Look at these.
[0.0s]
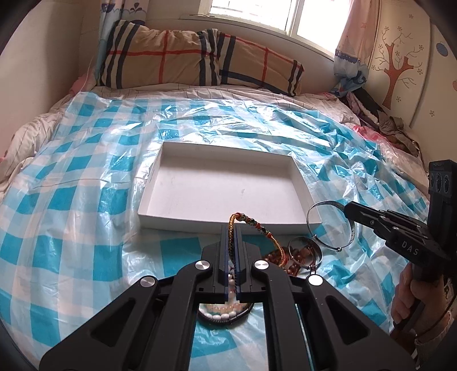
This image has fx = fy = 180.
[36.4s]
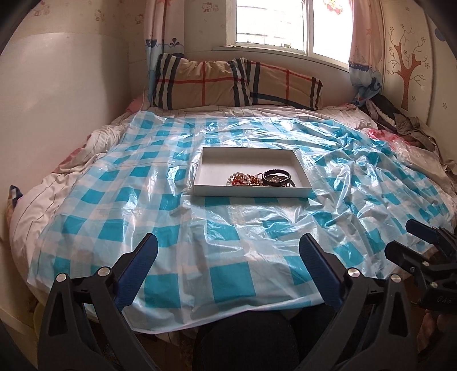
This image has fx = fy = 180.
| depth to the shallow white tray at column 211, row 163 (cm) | 53.4 |
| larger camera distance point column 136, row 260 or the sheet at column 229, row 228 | sheet at column 229, row 228 |
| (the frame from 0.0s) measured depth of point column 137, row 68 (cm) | 62.6 |
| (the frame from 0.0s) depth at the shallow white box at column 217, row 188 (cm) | 32.5 |
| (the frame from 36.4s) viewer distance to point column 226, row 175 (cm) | 48.6 |
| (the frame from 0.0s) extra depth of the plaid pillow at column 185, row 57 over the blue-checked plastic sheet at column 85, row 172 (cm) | 41.2 |
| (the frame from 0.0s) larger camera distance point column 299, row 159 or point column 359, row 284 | point column 299, row 159 |
